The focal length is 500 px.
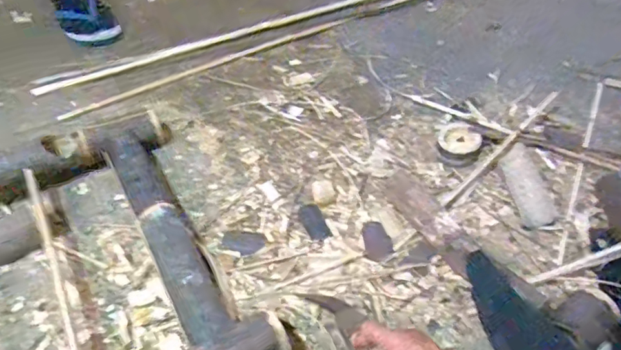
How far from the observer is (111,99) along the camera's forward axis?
100.1cm

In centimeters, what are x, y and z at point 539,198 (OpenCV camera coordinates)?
(36.6, 3.8, 79.9)

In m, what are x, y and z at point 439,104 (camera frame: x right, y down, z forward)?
(0.241, -0.131, 0.938)

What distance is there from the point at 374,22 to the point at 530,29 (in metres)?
0.320

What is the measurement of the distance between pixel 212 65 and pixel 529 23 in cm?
66.1

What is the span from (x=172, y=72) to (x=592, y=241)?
0.849m

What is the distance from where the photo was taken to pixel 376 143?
90.1 cm

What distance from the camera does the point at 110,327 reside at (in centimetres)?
69.7

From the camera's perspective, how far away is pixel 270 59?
3.504 feet

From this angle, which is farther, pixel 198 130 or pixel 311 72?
pixel 311 72

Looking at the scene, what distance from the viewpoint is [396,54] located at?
1026 mm

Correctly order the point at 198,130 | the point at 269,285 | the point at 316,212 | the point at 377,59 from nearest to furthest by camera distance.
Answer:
the point at 269,285 < the point at 316,212 < the point at 198,130 < the point at 377,59

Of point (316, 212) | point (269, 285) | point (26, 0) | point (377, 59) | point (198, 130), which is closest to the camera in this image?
point (269, 285)

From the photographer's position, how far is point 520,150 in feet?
2.785

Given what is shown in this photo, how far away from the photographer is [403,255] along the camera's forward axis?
2.485 feet

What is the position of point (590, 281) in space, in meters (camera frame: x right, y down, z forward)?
(0.382, 0.146, 0.684)

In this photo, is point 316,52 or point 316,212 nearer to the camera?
point 316,212

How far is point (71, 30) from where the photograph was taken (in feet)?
3.734

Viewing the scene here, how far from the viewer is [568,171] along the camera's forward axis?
830 millimetres

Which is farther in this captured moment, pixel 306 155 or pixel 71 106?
pixel 71 106

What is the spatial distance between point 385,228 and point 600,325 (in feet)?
1.030

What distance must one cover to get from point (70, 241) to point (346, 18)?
737 millimetres

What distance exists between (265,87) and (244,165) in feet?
0.674
